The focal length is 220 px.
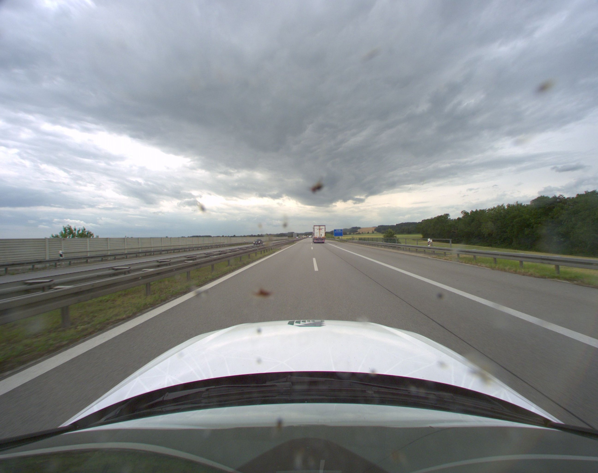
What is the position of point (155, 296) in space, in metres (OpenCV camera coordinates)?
(-3.85, 1.57, 5.84)

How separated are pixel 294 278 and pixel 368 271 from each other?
3501 millimetres

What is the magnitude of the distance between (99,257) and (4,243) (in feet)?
17.5

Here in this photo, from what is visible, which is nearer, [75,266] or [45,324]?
[45,324]

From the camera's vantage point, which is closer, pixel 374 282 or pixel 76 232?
pixel 374 282

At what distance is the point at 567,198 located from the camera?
72.4 metres

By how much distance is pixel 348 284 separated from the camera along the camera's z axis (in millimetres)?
7064

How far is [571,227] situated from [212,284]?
10318 cm

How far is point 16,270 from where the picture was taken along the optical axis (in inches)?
600

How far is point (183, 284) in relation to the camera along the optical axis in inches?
287

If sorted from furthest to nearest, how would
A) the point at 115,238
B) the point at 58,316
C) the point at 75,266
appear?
the point at 115,238
the point at 75,266
the point at 58,316

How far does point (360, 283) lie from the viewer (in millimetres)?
7228

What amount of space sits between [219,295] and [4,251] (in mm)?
19672

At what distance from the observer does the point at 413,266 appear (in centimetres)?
1117

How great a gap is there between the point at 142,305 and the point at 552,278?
41.3 ft

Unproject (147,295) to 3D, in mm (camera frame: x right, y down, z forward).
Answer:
(-4181, 1589, 5995)

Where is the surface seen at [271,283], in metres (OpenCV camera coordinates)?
(-1.07, 1.58, 7.50)

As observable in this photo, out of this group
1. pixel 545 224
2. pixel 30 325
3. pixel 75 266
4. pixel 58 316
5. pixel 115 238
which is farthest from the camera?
pixel 545 224

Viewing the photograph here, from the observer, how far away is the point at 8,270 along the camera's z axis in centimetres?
1489

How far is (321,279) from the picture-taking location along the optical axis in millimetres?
7963

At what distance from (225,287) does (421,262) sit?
10.7 m

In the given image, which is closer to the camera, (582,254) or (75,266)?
(75,266)

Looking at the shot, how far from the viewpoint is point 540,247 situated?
79621 millimetres
